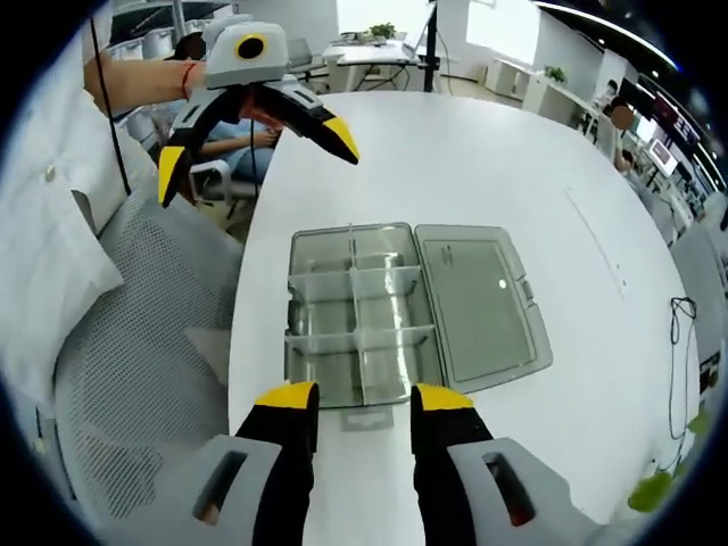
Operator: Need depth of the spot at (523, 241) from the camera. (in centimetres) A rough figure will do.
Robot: 27 cm.
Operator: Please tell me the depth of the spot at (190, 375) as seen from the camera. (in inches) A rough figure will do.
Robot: 7 in.
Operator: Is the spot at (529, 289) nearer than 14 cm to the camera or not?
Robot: No.
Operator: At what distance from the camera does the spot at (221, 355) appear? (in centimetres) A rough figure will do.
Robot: 22 cm.
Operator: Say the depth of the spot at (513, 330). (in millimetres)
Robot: 193 mm.
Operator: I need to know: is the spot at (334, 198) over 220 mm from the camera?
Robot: Yes.
